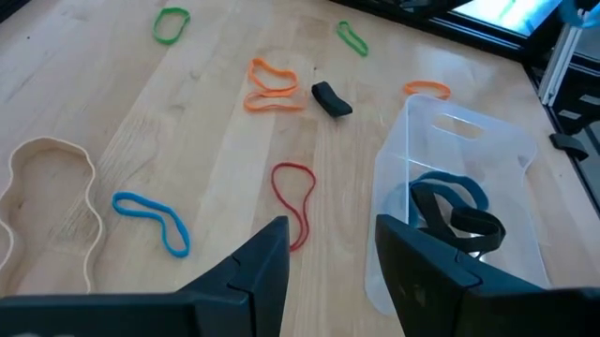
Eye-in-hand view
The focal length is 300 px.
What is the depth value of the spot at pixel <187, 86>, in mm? 332 mm.
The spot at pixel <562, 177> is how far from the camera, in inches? Maybe 16.0 in.
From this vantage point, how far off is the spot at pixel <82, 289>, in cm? Roughly 20.8 cm.
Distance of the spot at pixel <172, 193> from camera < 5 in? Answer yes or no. No.
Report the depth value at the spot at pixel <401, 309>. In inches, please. Somewhere near 3.4 in.
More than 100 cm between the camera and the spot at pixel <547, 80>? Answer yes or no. No.
